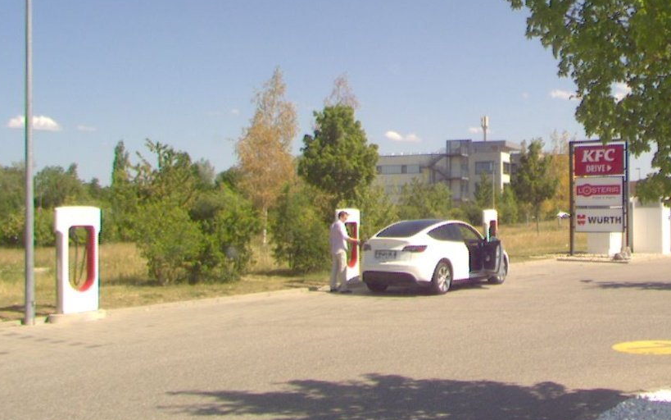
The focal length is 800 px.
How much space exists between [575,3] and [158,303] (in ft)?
44.5

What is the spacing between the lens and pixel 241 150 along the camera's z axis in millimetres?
40501

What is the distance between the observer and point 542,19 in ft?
11.7

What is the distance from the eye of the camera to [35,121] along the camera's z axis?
1394cm

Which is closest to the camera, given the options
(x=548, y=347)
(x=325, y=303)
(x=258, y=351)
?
(x=548, y=347)

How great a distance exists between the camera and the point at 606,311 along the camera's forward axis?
13.0 meters

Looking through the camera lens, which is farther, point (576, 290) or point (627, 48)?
point (576, 290)

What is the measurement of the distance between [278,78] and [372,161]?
57.3ft

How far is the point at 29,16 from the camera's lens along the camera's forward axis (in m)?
13.9

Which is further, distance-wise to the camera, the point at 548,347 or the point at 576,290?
the point at 576,290

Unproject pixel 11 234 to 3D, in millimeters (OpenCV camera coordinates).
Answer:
(-13997, 1012, 38690)

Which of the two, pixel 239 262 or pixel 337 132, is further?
pixel 337 132

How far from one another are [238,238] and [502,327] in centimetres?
977

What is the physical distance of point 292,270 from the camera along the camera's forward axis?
867 inches

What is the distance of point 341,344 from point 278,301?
21.0 ft

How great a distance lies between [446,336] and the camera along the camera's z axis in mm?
10859

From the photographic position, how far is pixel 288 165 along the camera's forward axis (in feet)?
132

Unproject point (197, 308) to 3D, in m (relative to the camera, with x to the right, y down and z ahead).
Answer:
(-2.47, 1.76, 15.60)

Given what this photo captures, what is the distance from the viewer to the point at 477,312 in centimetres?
1369

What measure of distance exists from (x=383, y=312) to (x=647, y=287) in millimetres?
6802

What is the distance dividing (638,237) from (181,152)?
82.7 ft

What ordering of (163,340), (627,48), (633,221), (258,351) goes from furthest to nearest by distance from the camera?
(633,221) → (163,340) → (258,351) → (627,48)

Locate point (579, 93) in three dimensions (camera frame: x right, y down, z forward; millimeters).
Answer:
(1420, -659, 4538)
